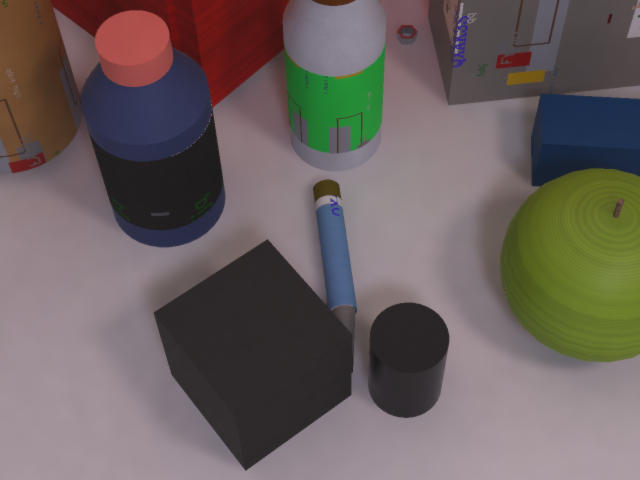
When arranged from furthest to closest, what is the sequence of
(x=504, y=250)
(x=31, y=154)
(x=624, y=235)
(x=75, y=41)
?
(x=75, y=41) → (x=31, y=154) → (x=504, y=250) → (x=624, y=235)

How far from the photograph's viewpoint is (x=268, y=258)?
47.1cm

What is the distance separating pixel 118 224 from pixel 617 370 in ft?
0.794

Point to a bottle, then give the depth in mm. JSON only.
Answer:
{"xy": [153, 132], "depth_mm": 473}

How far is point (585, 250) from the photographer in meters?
0.452

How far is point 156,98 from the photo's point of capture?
469 millimetres

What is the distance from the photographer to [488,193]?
55.6 cm

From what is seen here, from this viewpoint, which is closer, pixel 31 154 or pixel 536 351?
pixel 536 351

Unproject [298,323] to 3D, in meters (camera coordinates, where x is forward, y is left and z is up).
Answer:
(0.455, 0.009, -0.033)

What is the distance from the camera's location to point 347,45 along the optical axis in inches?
19.37

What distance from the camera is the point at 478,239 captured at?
1.778 ft

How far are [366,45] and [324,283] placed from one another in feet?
0.367

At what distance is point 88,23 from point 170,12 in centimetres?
9.2

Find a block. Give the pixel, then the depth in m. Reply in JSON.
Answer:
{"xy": [257, 352], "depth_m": 0.448}

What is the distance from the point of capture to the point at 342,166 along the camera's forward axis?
22.12 inches

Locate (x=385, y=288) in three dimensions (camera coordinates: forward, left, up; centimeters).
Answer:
(52.8, -3.0, -2.2)

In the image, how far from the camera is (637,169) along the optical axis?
1.770 ft

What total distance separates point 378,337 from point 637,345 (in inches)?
4.16

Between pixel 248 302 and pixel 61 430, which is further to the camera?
pixel 61 430
